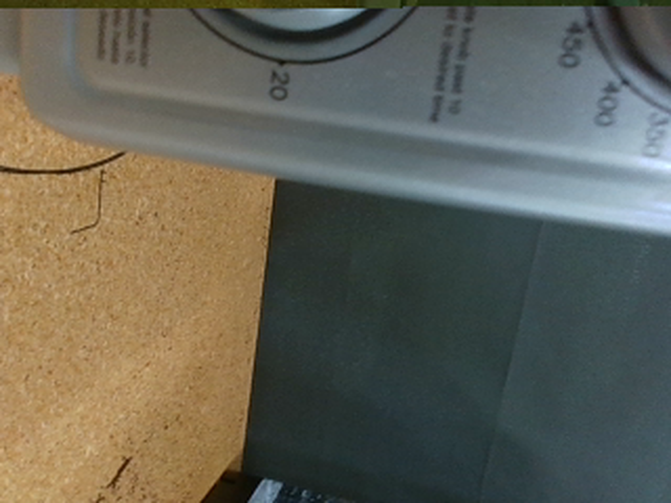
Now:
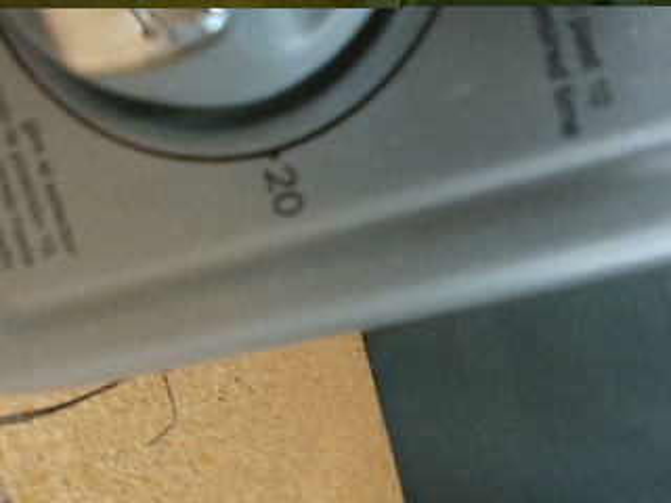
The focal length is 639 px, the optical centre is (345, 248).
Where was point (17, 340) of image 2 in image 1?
[87, 104]
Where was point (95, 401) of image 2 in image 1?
[42, 179]
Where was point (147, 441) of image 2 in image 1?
[71, 229]
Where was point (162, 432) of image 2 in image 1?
[84, 228]
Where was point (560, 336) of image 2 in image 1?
[431, 290]
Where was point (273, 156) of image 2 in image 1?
[281, 64]
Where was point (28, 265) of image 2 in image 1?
[114, 62]
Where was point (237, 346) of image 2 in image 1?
[217, 160]
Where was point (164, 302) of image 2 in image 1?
[186, 118]
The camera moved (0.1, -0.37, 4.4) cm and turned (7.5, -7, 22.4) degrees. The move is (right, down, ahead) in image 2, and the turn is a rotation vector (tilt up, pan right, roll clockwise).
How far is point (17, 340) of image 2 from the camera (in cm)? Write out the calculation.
Match in image 1: (87, 104)
Lens distortion: small
Without the rotation = (87, 104) rotated by (-7.5, 7, -22.4) degrees = (157, 280)
Disparity in x = 157 - 17 = 140 px
Pixels from centre = 157 - 345 = -188 px
Depth = (focal length * move right - pixels from centre * move ahead) / disparity = (639 * 0.1 - (-188) * 4.4) / 140 = (63.9 - (-827.2)) / 140 = 891.1 / 140 = 6.4 cm
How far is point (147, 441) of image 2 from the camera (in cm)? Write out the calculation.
Match in image 1: (71, 229)
Lens distortion: small
Without the rotation = (71, 229) rotated by (-7.5, 7, -22.4) degrees = (183, 398)
Disparity in y = 398 - 441 = -43 px
Pixels from centre = 398 - 248 = 150 px
Depth = (focal length * move down - pixels from centre * move ahead) / disparity = (639 * (-0.37) - 150 * 4.4) / (-43) = (-236.43 - 660) / (-43) = -896.43 / (-43) = 20.8 cm
